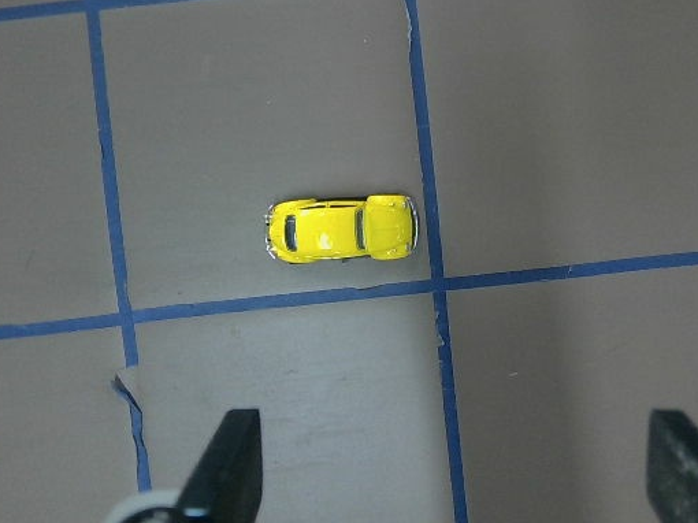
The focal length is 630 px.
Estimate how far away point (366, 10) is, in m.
0.487
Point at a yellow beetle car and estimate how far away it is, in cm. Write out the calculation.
Pixel: (377, 227)
Edge pixels: (267, 231), (417, 226)
Span in the image = sqrt((417 - 267)**2 + (231 - 226)**2) = 150 px
True span ~ 11.4 cm
Depth = focal length * true span / span in the image = 630 * 11.4 / 150 = 47.9 cm
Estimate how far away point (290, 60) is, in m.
0.488
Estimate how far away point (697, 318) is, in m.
0.491
